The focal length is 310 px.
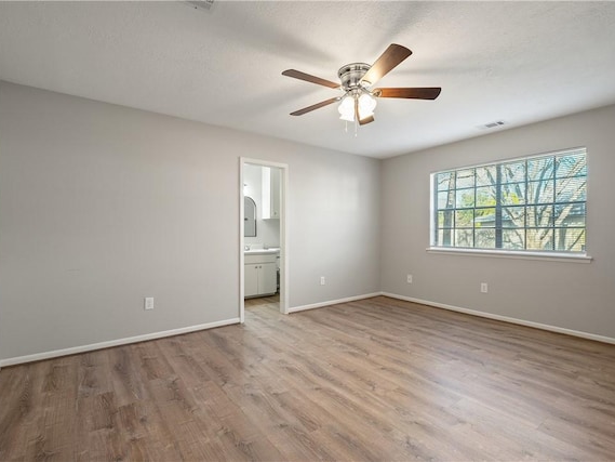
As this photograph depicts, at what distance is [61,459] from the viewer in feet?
5.11

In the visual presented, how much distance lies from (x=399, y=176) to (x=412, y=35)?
136 inches

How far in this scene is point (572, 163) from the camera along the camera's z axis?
3.67m

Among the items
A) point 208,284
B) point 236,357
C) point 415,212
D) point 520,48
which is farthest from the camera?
point 415,212

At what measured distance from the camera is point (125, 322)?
3.15 m

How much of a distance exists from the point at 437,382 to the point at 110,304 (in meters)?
3.07

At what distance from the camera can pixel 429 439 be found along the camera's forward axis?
1.79 metres

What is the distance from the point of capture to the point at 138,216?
3.21 metres

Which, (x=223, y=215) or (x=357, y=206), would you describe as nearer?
(x=223, y=215)

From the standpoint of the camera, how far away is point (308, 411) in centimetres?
204

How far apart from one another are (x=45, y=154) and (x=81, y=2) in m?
1.60

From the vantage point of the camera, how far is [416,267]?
512cm

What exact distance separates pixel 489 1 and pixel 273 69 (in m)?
1.45

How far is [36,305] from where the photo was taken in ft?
8.82

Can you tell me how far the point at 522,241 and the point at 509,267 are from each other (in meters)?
0.36

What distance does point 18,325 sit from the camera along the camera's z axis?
2.62m

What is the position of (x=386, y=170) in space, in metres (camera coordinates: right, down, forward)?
(1.39, -1.08, 5.62)

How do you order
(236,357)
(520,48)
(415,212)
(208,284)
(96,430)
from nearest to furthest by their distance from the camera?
(96,430)
(520,48)
(236,357)
(208,284)
(415,212)

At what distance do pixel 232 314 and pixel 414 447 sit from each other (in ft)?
8.74

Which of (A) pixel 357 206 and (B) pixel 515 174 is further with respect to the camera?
(A) pixel 357 206

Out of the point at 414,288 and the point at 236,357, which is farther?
the point at 414,288

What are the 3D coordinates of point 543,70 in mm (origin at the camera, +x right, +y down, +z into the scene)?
(1867, -1271, 2558)

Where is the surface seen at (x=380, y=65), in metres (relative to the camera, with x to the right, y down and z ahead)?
(0.45, -1.01, 1.93)
